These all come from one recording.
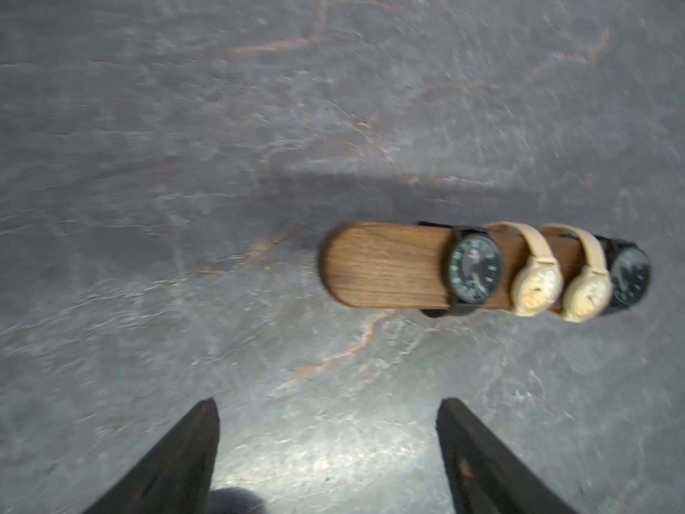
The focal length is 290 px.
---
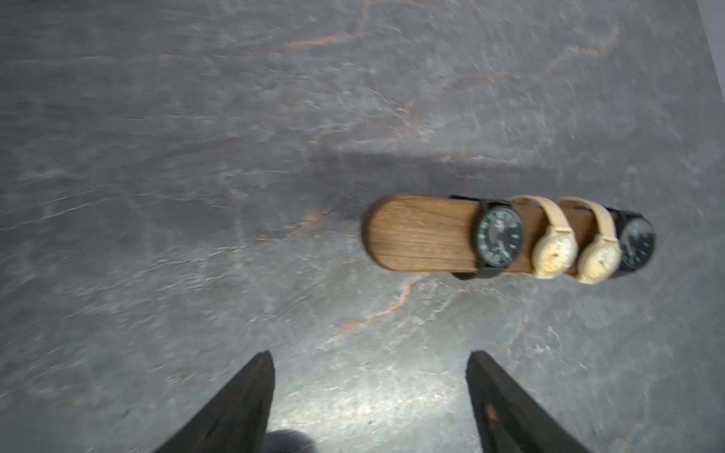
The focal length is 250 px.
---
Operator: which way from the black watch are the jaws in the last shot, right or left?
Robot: Left.
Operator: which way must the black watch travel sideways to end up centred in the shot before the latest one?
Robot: Left.
